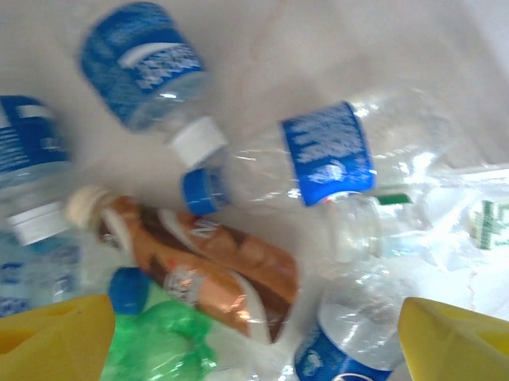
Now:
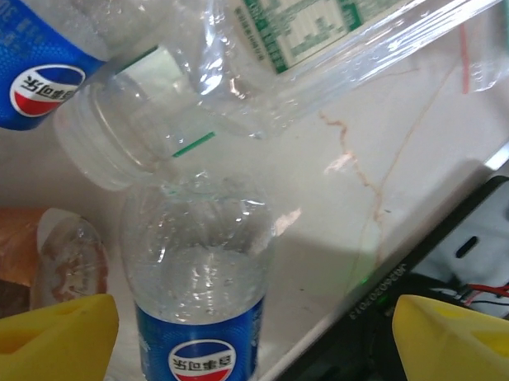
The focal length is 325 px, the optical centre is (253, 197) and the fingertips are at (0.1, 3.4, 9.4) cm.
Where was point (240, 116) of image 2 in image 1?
[439, 255]
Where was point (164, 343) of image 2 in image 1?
[338, 368]
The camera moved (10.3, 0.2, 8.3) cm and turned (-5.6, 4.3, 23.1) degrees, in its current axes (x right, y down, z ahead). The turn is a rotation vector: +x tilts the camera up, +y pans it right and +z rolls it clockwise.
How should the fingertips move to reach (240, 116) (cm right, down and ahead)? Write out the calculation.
Match in image 1: (439, 255)
Lens distortion: small
With the camera's turn undone = (439, 255) rotated by (5.6, -4.3, -23.1) degrees = (409, 153)
Disparity in x = 409 − 240 = 169 px
Pixels from centre = 409 − 253 = 156 px
Depth = (focal length × move right − pixels from centre × move ahead) / disparity = (325 × 10.3 − 156 × 8.3) / 169 = (3347.5 − 1294.8) / 169 = 2052.7 / 169 = 12.1 cm
Right of the camera = (x − centre x) × depth / focal length = (240 − 253) × 12.1 / 325 = -0.5 cm
Down from the camera = (y − centre y) × depth / focal length = (116 − 197) × 12.1 / 325 = -3.0 cm
From the fingertips = (right, down, depth) − fingertips = (-0.5, -3.0, 12.1) − (0.1, 3.4, 9.4) = (-0.6, -6.4, 2.7) cm
Is that point where the fingertips would close? no
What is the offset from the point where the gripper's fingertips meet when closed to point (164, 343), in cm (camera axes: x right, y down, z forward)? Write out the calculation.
Match in image 1: (338, 368)
Lens distortion: small
With the camera's turn undone = (338, 368) rotated by (5.6, -4.3, -23.1) degrees = (360, 288)
Disparity in x = 360 − 164 = 196 px
Pixels from centre = 360 − 253 = 107 px
Depth = (focal length × move right − pixels from centre × move ahead) / disparity = (325 × 10.3 − 107 × 8.3) / 196 = (3347.5 − 888.1) / 196 = 2459.4 / 196 = 12.5 cm
Right of the camera = (x − centre x) × depth / focal length = (164 − 253) × 12.5 / 325 = -3.4 cm
Down from the camera = (y − centre y) × depth / focal length = (343 − 197) × 12.5 / 325 = 5.6 cm
From the fingertips = (right, down, depth) − fingertips = (-3.4, 5.6, 12.5) − (0.1, 3.4, 9.4) = (-3.5, 2.2, 3.1) cm
Is that point where the fingertips would close? no
